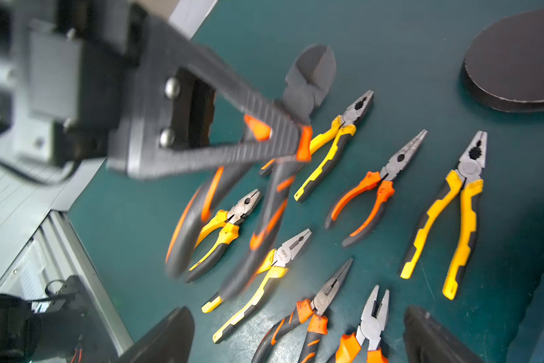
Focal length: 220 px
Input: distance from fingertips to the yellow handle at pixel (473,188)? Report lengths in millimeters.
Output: 244
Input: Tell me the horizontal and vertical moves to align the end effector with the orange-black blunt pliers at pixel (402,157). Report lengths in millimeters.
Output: 132 right; 2 up
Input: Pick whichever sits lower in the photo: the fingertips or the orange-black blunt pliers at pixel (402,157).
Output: the fingertips
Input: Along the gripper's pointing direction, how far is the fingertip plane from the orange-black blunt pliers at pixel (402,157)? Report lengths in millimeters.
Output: 211
